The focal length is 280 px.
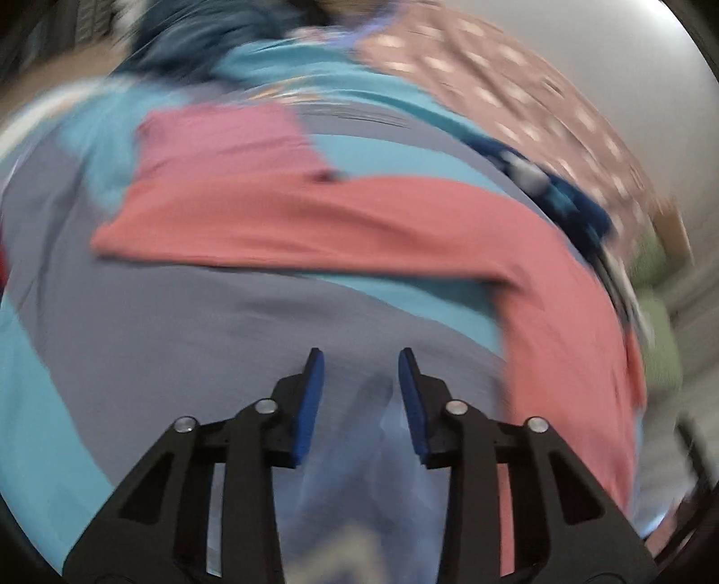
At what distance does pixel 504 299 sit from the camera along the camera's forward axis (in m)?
0.201

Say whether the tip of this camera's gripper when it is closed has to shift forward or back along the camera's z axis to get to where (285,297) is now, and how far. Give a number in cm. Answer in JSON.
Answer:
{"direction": "forward", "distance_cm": 3.2}

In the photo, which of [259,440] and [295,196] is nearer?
[259,440]

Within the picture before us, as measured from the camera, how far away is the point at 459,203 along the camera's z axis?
255mm

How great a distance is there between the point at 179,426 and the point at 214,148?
12.89 inches

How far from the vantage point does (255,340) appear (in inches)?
5.61

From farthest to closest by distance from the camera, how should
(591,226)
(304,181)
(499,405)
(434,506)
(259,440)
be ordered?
1. (591,226)
2. (304,181)
3. (499,405)
4. (434,506)
5. (259,440)

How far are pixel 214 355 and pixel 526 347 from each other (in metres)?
0.212

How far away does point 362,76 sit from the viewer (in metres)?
0.509

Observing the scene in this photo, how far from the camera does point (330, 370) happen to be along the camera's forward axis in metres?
0.137

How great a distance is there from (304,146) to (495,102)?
818mm

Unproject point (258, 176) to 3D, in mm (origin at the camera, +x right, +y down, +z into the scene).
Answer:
(-102, -110, 251)

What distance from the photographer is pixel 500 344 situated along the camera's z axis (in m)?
0.179

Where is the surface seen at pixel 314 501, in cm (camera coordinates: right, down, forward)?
(-2.0, 9.8, 9.6)

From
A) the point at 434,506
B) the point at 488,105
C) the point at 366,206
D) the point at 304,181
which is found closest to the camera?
the point at 434,506

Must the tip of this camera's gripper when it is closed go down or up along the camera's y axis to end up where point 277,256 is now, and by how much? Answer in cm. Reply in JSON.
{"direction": "up", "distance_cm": 5.4}

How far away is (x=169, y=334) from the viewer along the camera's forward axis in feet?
0.442

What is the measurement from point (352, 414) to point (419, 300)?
0.285 feet

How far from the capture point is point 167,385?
0.382 feet

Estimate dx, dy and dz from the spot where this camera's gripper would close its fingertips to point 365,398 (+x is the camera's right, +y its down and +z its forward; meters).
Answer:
(0.003, 0.023, 0.002)

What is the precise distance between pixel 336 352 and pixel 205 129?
371 millimetres

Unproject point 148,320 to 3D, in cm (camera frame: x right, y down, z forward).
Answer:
(-13.1, 2.2, 13.4)

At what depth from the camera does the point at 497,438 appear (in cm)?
6.5

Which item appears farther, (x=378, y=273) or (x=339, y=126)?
(x=339, y=126)

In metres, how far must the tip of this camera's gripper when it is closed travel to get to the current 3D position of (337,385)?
0.019

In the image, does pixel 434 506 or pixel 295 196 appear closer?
pixel 434 506

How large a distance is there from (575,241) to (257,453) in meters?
0.552
